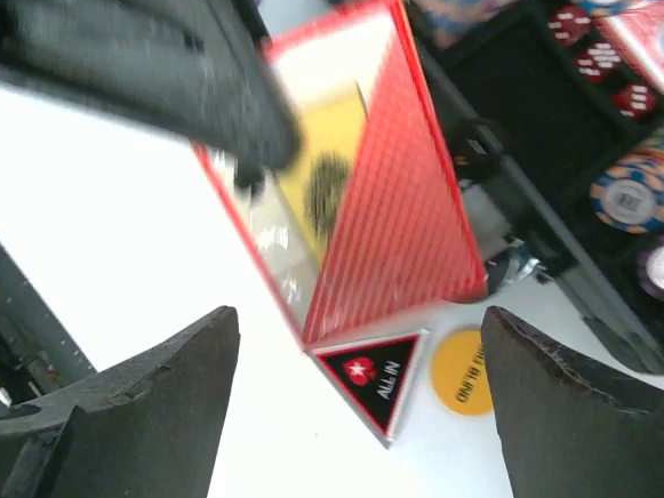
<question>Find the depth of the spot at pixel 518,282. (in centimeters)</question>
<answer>Approximately 28.4 cm.</answer>
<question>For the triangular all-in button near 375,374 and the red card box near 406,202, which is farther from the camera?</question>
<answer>Probably the triangular all-in button.</answer>
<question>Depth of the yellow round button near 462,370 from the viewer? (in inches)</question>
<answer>Depth: 10.7 in.</answer>
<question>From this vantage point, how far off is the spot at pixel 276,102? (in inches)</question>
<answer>Estimated at 5.0 in.</answer>
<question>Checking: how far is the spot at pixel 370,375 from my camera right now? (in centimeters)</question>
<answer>26.6 cm from the camera.</answer>
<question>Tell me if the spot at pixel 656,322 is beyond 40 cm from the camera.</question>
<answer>No.</answer>
